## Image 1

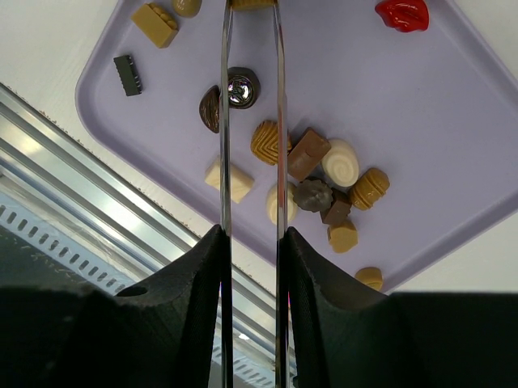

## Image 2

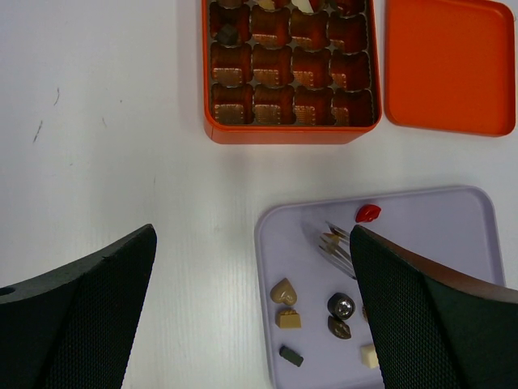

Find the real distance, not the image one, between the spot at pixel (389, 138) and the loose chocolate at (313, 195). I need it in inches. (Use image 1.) around 2.7 inches
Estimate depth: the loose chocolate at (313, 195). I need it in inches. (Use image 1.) around 9.4 inches
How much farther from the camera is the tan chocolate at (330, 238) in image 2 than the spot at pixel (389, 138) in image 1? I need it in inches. 5.3 inches
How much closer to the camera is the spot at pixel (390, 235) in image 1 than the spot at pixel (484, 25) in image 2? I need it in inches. 6.3 inches
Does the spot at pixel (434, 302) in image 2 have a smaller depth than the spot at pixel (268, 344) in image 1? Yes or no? yes
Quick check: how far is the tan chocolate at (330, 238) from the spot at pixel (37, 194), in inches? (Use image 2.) around 12.4 inches
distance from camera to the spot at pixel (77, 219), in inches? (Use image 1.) around 11.5 inches
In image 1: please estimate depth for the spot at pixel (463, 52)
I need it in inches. around 7.9 inches
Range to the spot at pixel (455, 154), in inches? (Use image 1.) around 9.2 inches
